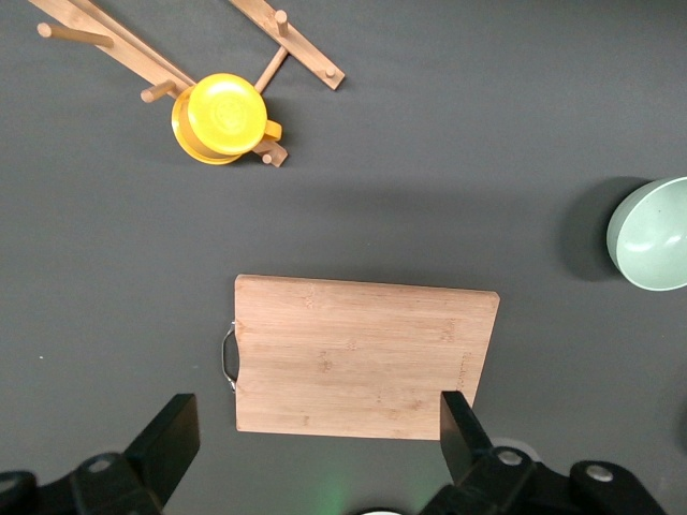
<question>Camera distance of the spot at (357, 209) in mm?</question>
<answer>493 mm</answer>
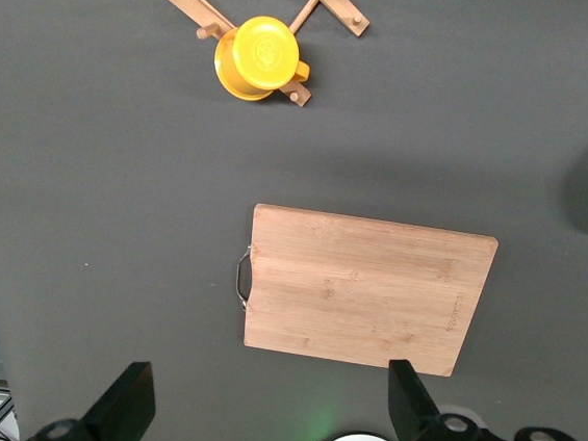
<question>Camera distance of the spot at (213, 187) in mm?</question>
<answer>561 mm</answer>
